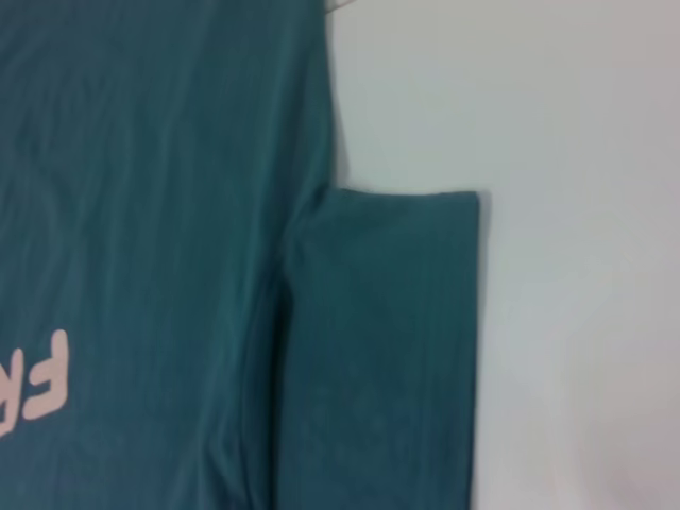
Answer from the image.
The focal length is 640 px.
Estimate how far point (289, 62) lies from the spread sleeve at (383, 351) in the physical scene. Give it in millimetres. about 182 millimetres
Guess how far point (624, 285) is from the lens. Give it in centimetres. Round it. about 24 centimetres
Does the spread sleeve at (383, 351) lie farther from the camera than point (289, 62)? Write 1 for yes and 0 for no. 0
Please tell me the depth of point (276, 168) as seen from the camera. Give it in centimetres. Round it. about 34 centimetres
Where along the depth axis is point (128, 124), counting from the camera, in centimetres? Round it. about 42 centimetres
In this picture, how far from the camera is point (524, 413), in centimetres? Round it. about 24 centimetres
